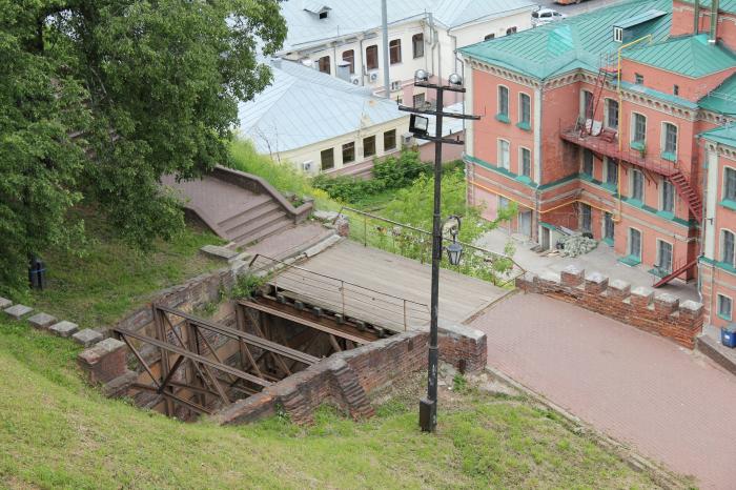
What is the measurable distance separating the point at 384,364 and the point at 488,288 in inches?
201

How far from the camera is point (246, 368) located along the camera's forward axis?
28.3 m

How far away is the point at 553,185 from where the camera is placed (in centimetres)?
4875

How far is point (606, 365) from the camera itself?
80.7ft

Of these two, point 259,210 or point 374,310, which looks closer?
point 374,310

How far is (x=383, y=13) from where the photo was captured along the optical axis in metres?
57.3

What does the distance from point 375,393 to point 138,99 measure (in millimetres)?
8159

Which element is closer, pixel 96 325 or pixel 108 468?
pixel 108 468

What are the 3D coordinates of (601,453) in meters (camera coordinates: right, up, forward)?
(4.42, -3.94, 21.58)

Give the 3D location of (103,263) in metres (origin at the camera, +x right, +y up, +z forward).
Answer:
(-6.26, -0.44, 27.05)

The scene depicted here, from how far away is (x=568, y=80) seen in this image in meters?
46.8

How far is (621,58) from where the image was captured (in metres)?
44.4

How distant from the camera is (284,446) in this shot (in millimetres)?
19938

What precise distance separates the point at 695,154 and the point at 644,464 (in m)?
23.8

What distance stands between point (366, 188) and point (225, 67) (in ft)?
82.7

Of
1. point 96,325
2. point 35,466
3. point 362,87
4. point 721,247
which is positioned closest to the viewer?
point 35,466

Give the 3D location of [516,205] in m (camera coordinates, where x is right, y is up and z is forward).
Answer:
(5.74, 1.52, 44.09)

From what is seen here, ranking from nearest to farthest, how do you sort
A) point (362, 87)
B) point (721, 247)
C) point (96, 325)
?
point (96, 325) < point (721, 247) < point (362, 87)

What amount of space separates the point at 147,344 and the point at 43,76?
6.45m

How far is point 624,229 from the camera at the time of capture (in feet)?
154

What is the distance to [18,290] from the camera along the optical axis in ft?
77.0

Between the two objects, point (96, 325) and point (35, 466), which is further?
point (96, 325)

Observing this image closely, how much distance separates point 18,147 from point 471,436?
393 inches
